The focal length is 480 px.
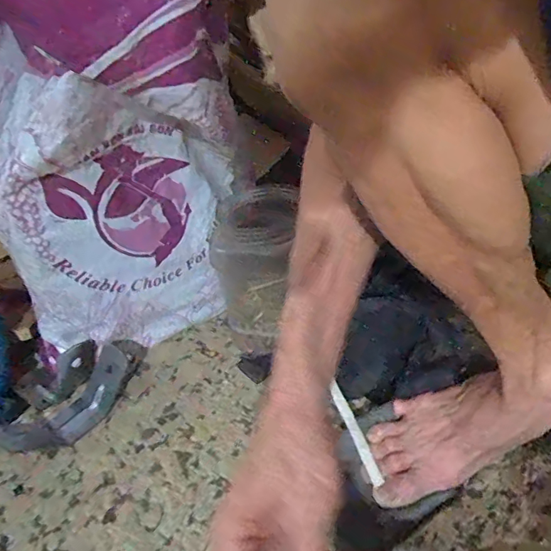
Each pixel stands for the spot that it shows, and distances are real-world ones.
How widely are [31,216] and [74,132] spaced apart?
0.109m

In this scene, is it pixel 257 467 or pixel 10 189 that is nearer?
pixel 257 467

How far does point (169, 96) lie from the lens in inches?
17.88

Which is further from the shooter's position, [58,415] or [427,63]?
[58,415]

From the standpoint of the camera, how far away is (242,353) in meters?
0.621

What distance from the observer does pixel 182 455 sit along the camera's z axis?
524 mm

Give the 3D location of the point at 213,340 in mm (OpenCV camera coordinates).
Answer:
(-80, 83, 650)

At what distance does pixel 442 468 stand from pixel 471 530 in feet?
0.168

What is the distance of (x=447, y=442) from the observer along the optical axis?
1.492 feet

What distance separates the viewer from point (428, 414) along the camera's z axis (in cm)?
48.3

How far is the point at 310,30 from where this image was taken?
7.23 inches

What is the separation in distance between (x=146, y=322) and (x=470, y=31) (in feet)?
1.711

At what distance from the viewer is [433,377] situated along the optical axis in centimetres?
51.8

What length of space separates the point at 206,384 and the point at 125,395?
0.313ft

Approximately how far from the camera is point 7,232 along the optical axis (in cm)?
52.5

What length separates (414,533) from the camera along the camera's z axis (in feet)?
1.443

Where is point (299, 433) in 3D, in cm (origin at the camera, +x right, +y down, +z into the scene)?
(1.5, 9.5, 30.3)

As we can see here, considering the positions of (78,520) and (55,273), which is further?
(55,273)

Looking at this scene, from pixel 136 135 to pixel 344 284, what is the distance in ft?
1.041

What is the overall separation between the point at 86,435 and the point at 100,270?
7.18 inches

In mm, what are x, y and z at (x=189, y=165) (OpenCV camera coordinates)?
(-104, -136, 583)

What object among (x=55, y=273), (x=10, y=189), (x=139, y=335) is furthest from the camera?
(x=139, y=335)

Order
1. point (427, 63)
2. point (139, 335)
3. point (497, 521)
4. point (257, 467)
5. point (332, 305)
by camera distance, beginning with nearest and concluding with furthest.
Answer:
point (427, 63) → point (257, 467) → point (332, 305) → point (497, 521) → point (139, 335)
